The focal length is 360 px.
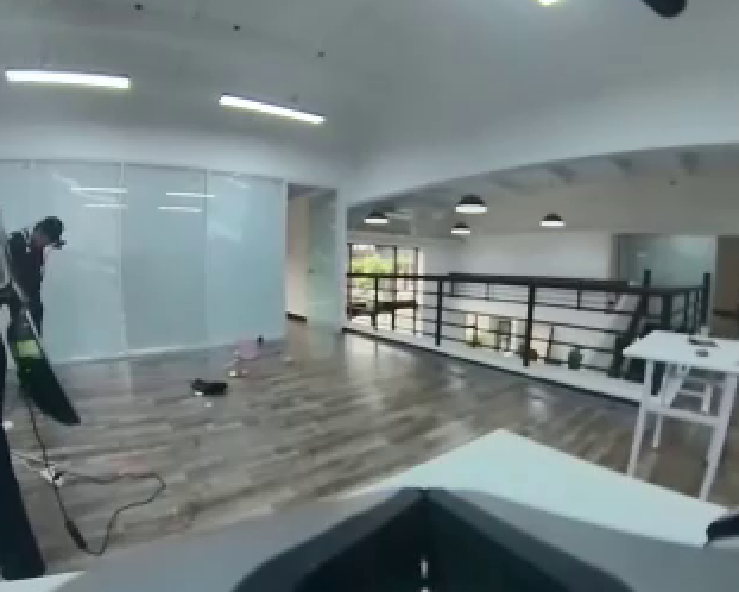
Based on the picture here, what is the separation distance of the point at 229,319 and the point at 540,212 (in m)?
4.284

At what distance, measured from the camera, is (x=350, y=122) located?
5.202m

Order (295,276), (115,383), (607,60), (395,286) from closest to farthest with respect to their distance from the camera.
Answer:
(607,60) < (115,383) < (395,286) < (295,276)

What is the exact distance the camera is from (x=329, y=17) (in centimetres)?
308.0

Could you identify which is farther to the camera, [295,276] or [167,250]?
[295,276]

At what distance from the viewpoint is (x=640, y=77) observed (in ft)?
7.044

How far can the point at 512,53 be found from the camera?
3.076 meters

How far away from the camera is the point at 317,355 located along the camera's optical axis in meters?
3.988

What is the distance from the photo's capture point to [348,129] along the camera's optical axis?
5200 millimetres

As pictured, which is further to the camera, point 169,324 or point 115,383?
point 169,324

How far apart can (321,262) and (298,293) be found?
0.814 meters

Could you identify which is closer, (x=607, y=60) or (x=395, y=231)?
(x=607, y=60)

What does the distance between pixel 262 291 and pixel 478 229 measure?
3.080 meters

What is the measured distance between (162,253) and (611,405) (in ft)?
15.601

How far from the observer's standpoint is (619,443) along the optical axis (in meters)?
1.790

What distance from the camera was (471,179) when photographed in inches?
143.69

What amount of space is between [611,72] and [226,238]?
4.349m

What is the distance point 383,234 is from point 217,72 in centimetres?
300.0

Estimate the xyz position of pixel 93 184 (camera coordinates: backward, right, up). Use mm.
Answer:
(-3471, -3003, 1237)

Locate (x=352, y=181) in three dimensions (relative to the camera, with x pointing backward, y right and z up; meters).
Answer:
(-5.268, -0.260, 1.682)

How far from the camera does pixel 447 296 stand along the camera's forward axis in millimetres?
4466

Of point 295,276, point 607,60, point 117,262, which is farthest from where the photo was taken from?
point 295,276

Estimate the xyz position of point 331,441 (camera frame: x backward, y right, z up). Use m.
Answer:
(-2.042, -0.237, -0.853)
